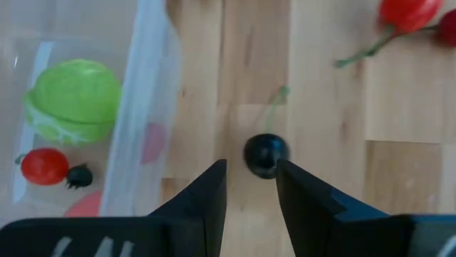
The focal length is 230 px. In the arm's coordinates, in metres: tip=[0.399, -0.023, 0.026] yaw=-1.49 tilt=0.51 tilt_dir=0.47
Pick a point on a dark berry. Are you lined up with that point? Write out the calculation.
Dark berry: pixel (264, 155)
Where the gripper would land: (256, 167)
Gap right in the picture ≈ 0.004 m
Gap up in the picture ≈ 0.006 m
Picture right, in the arm's axes = (cos(yaw), sin(yaw)) = (cos(-1.49), sin(-1.49)) = (0.081, -0.997)
Picture up, in the arm's axes = (-sin(yaw), cos(yaw)) = (0.997, 0.081)
Move = gap right · picture right + gap up · picture up = 0.004 · (0.081, -0.997) + 0.006 · (0.997, 0.081) = (0.006, -0.004) m
Target = tip + move = (0.399, -0.023) + (0.006, -0.004) = (0.405, -0.027) m
Distance to move = √(0.006² + (-0.004)²) = 0.007 m
Lined up (within 0.02 m)? 0.007 < 0.02, so yes
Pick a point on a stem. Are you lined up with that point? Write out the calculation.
Stem: pixel (375, 48)
Where the gripper would land: (256, 167)
Gap right in the picture ≈ 0.067 m
Gap up in the picture ≈ 0.067 m
Picture right, in the arm's axes = (cos(yaw), sin(yaw)) = (cos(-1.49), sin(-1.49)) = (0.081, -0.997)
Picture up, in the arm's axes = (-sin(yaw), cos(yaw)) = (0.997, 0.081)
Move = gap right · picture right + gap up · picture up = 0.067 · (0.081, -0.997) + 0.067 · (0.997, 0.081) = (0.072, -0.061) m
Target = tip + move = (0.399, -0.023) + (0.072, -0.061) = (0.471, -0.084) m
Distance to move = √(0.072² + (-0.061)²) = 0.094 m
Lined up (within 0.02 m)? 0.094 ≥ 0.02, so no
